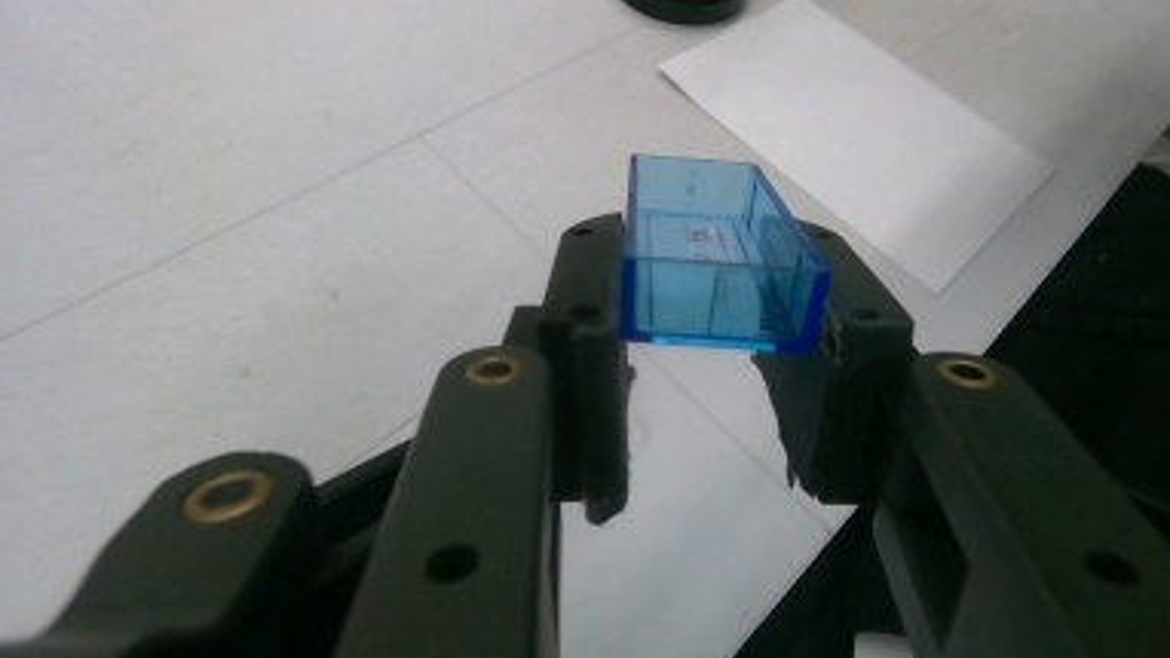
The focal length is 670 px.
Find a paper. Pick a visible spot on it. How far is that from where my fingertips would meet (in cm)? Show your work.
Where the fingertips would meet: pixel (679, 308), depth ≈ 10.8 cm
Paper: pixel (905, 160), depth ≈ 28.0 cm
Ahead = object depth − fingertip depth = 28.0 − 10.8 = 17.2 cm
Right of the fingertips ≈ 10.3 cm
Down from the fingertips ≈ -7.0 cm
Distance = √(ahead² + right² + down²) = √(17.2² + 10.3² + (-7.0)²) = 21.2 cm
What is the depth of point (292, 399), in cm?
18.9
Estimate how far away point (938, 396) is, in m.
0.08
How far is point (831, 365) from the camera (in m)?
0.09
